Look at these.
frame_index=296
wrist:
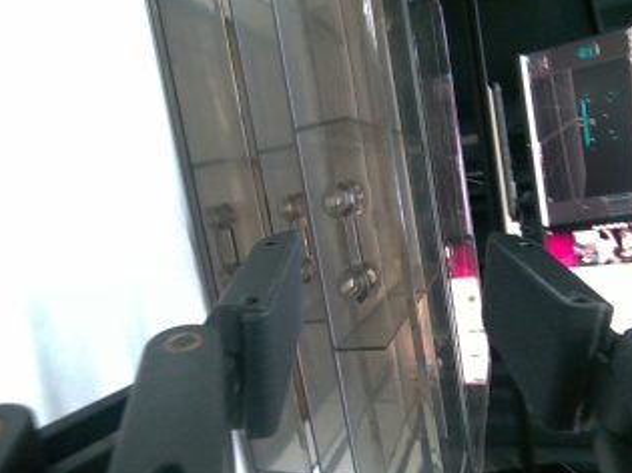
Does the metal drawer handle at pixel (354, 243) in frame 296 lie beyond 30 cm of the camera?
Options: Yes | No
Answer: No
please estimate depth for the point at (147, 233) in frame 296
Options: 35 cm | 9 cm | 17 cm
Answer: 17 cm
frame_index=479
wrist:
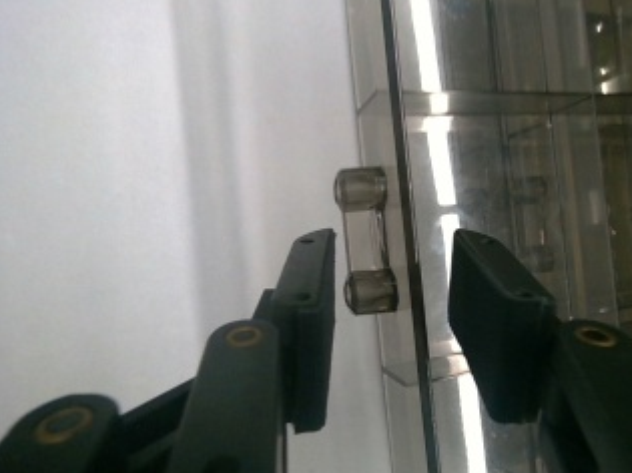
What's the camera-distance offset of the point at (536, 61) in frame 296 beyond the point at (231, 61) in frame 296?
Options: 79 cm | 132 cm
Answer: 132 cm
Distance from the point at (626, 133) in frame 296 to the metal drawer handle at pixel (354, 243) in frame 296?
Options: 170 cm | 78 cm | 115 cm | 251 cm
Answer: 170 cm
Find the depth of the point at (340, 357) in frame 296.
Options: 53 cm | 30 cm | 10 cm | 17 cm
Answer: 17 cm
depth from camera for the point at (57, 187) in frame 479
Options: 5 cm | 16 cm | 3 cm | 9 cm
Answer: 16 cm
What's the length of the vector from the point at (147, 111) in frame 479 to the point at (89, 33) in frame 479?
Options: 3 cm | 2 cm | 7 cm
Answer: 3 cm
